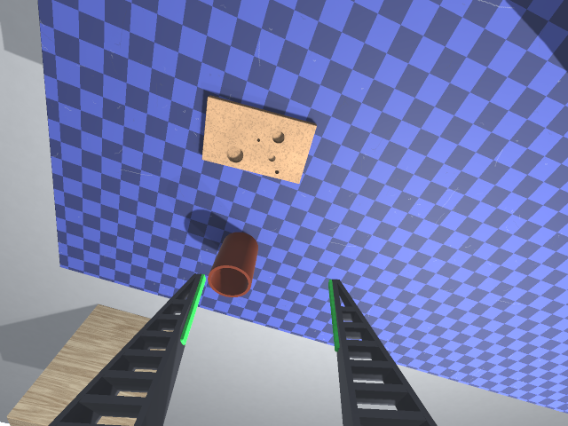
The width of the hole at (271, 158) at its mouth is 0.4 in.
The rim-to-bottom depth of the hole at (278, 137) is 0.3 in.
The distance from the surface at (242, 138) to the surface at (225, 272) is 8.0 in.
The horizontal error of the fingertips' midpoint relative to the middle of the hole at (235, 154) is 2.7 in.
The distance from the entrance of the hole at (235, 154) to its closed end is 0.3 in.
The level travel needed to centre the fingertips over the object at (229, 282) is 7.5 in.
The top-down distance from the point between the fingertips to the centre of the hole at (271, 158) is 1.2 in.
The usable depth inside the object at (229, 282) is 3.0 in.
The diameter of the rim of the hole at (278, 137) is 0.6 in.
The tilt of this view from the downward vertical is 31 degrees.
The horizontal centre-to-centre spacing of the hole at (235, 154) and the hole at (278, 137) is 2.4 in.
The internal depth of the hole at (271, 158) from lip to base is 0.2 in.
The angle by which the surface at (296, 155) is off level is 0 degrees.
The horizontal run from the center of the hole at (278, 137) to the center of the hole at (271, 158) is 1.1 in.
